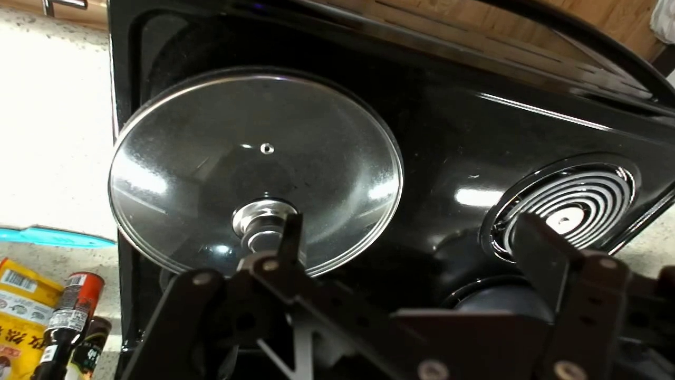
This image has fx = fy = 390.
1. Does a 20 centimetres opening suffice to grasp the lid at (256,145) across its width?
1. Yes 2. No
1
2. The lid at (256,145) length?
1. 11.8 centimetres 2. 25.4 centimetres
2
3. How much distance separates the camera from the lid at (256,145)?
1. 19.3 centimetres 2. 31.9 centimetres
2
